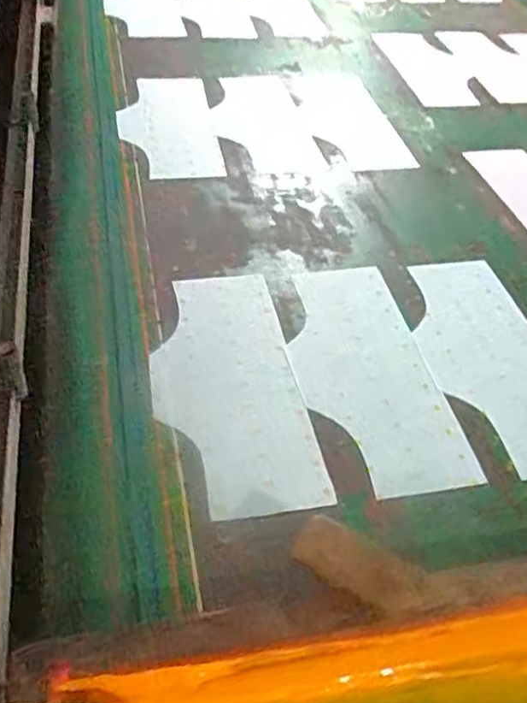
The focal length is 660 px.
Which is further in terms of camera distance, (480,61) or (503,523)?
(480,61)

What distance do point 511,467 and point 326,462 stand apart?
0.186m

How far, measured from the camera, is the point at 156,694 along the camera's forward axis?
1.611ft

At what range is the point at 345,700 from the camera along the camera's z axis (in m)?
0.517

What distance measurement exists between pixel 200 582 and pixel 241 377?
0.736 ft

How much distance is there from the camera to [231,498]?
0.621 metres

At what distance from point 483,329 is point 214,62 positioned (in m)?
0.848

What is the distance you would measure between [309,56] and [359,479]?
968 millimetres

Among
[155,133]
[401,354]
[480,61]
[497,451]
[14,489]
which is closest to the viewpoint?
[14,489]

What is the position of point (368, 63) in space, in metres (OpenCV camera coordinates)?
(0.215, -0.588, 1.297)

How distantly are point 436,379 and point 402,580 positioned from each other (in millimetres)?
273

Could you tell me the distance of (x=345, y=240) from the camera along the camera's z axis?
0.894m

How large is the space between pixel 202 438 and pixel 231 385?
7.0 cm

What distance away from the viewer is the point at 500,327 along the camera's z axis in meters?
0.800

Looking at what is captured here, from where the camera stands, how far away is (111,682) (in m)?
0.479

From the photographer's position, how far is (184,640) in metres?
0.494

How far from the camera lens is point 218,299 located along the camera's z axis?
2.579 feet

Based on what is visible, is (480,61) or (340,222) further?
(480,61)

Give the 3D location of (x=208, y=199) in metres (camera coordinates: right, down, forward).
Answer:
(-0.078, -0.216, 0.915)

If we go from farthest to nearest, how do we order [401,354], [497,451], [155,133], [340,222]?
[155,133] > [340,222] > [401,354] > [497,451]

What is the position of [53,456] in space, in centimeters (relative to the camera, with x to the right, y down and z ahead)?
(-20.1, 9.8, 63.8)

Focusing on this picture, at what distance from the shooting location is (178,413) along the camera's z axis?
683mm

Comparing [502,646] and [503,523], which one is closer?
[502,646]
